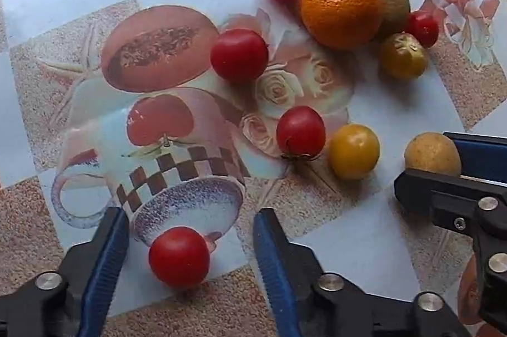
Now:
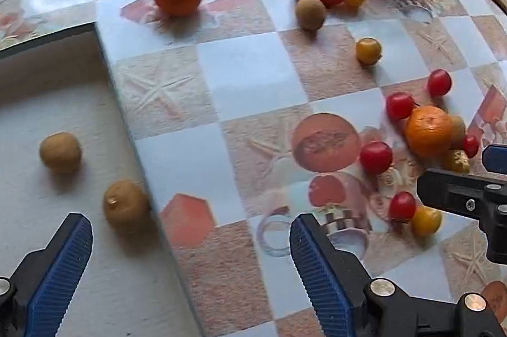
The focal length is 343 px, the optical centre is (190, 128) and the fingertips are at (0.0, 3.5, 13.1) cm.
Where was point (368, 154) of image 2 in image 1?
[220, 49]
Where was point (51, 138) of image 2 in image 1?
out of view
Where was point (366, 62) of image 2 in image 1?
out of view
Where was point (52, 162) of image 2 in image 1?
out of view
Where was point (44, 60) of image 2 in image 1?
out of view
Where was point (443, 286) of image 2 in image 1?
[404, 263]
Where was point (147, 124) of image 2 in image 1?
out of view
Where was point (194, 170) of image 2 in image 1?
out of view
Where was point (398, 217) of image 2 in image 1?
[295, 151]
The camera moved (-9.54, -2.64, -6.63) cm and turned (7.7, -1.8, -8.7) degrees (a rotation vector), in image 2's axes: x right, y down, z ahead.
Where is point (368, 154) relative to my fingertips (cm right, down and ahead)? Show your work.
In image 1: (220, 49)
Lens distortion: too large to triangulate
Estimated depth: about 19.7 cm
Right of the camera: about 11.3 cm
Down from the camera: about 1.6 cm
From the fingertips = (right, down, depth) - fingertips = (11.3, 1.6, 19.7) - (0.0, 3.5, 13.1) = (11.3, -1.9, 6.6) cm
Is that point where the fingertips would close? no
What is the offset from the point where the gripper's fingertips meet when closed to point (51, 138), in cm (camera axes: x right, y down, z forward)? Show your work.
In image 1: out of view, so can't triangulate
Estimated depth: about 18.5 cm
Right of the camera: about -7.9 cm
Down from the camera: about 0.6 cm
From the fingertips = (right, down, depth) - fingertips = (-7.9, 0.6, 18.5) - (0.0, 3.5, 13.1) = (-7.9, -2.9, 5.4) cm
Is that point where the fingertips would close? no
